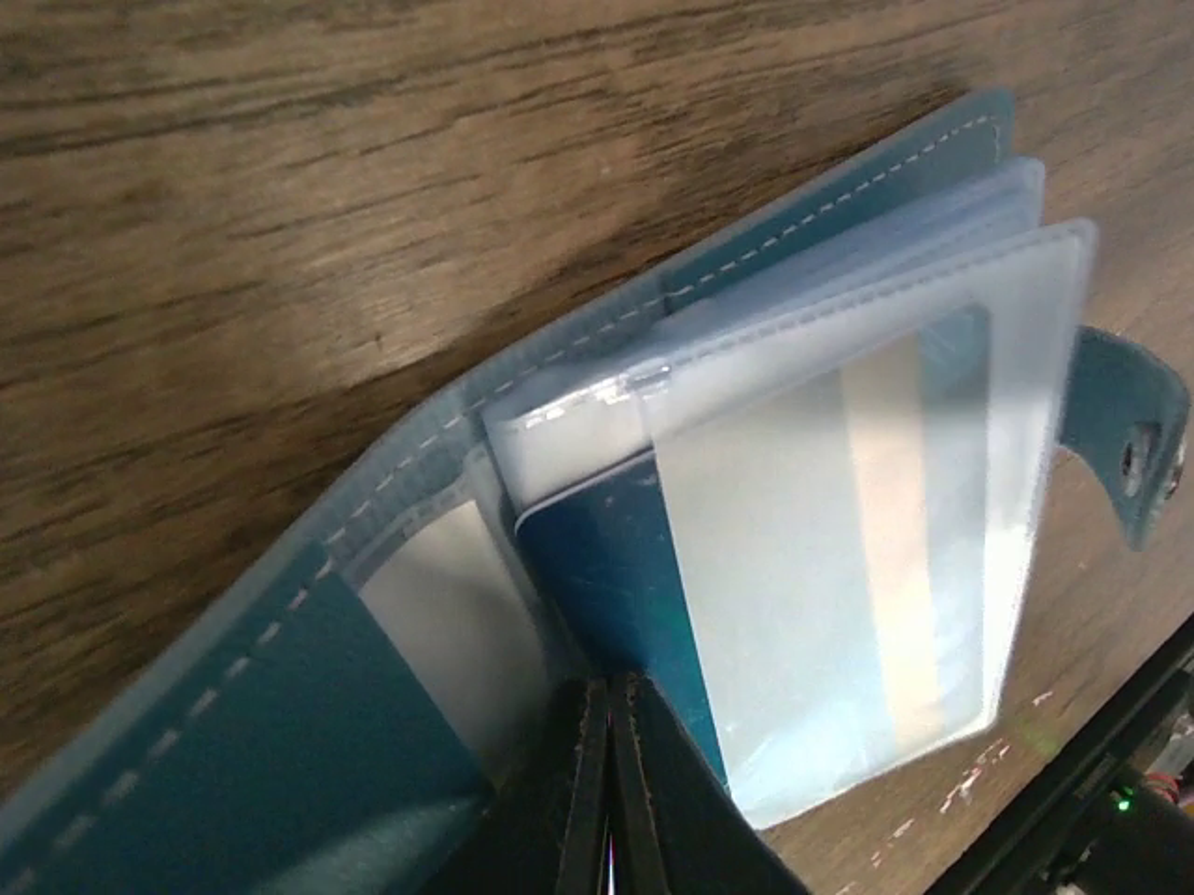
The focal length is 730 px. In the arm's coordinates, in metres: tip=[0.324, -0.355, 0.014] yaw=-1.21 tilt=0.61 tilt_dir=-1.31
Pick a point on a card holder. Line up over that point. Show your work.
Card holder: at (224, 748)
Going straight down, the gripper lands at: (584, 693)
Gap right in the image ≈ -0.042 m
Gap up in the image ≈ 0.023 m (measured in the arm's xy plane; from this camera angle, the point appears below the landing spot)
Image right, in the arm's axes = (cos(yaw), sin(yaw)) = (cos(-1.21), sin(-1.21)) = (0.353, -0.936)
Image up, in the arm's axes = (-sin(yaw), cos(yaw)) = (0.936, 0.353)
Move = gap right · image right + gap up · image up = -0.042 · (0.353, -0.936) + 0.023 · (0.936, 0.353) = (0.007, 0.047) m
New position = tip + move = (0.324, -0.355) + (0.007, 0.047) = (0.331, -0.308) m
Length of the move = √(0.007² + 0.047²) = 0.048 m
Lined up already (within 0.02 m)? 0.048 ≥ 0.02, so no
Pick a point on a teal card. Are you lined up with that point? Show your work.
Teal card: at (605, 560)
Going straight down, the gripper lands at: (584, 693)
Gap right in the image ≈ -0.002 m
Gap up in the image ≈ 0.029 m
Image right, in the arm's axes = (cos(yaw), sin(yaw)) = (cos(-1.21), sin(-1.21)) = (0.353, -0.936)
Image up, in the arm's axes = (-sin(yaw), cos(yaw)) = (0.936, 0.353)
Move = gap right · image right + gap up · image up = -0.002 · (0.353, -0.936) + 0.029 · (0.936, 0.353) = (0.026, 0.012) m
New position = tip + move = (0.324, -0.355) + (0.026, 0.012) = (0.350, -0.343) m
Length of the move = √(0.026² + 0.012²) = 0.029 m
Lined up (within 0.02 m)? 0.029 ≥ 0.02, so no
